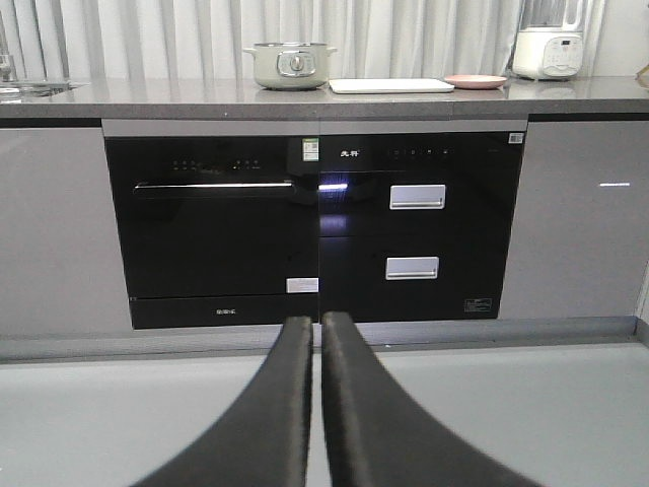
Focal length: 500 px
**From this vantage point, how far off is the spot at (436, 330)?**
1.677 m.

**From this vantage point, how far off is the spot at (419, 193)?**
1.486 m.

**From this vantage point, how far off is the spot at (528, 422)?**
1.369 m.

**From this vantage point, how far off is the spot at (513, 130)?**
1.427 m.

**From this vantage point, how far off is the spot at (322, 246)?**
1.532 m.

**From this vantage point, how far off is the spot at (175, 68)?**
1.934 m.

